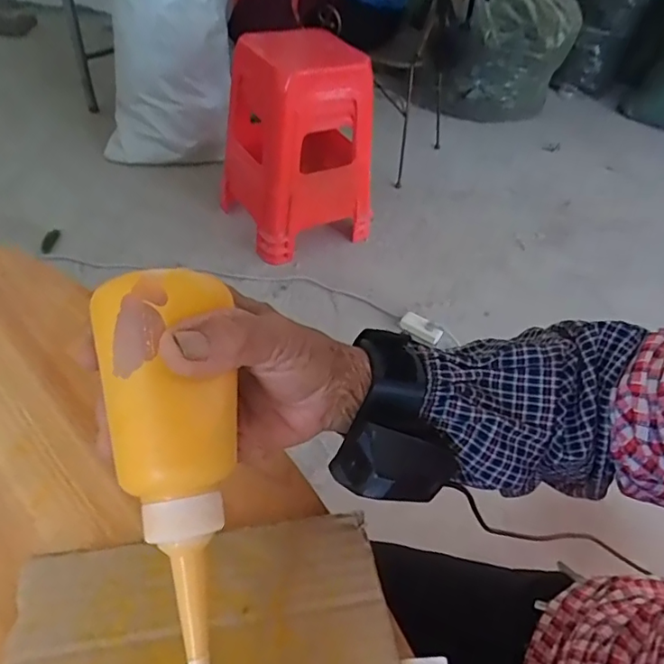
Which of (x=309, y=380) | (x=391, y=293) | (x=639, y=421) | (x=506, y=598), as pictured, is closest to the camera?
(x=309, y=380)

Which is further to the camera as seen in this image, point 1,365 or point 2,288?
point 2,288

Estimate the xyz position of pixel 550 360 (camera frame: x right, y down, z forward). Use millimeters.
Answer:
(129, 17, 310)

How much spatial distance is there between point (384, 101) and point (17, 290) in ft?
5.886

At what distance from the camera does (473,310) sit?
1574mm

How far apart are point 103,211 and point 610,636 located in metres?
2.222

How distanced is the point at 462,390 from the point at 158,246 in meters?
1.620

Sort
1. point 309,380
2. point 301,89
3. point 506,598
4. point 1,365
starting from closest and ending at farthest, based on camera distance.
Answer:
point 309,380, point 1,365, point 506,598, point 301,89

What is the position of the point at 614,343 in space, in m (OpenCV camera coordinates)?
(0.174, 0.007, 0.324)

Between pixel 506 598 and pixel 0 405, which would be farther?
pixel 506 598

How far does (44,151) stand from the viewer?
80.38 inches

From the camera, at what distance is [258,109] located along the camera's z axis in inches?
54.16

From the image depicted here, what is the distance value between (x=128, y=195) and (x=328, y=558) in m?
2.108

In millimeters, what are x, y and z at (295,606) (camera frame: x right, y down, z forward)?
(-17, 130, 248)

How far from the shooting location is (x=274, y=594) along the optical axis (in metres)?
0.251

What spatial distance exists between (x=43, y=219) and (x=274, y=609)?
2.203 meters

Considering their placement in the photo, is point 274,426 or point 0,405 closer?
point 274,426

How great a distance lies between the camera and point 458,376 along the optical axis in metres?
0.301

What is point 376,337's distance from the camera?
0.951 feet

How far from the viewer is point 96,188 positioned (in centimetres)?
208.8

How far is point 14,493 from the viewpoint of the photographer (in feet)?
0.919

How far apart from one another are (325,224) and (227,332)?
1.459m

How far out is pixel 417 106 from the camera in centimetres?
218.6
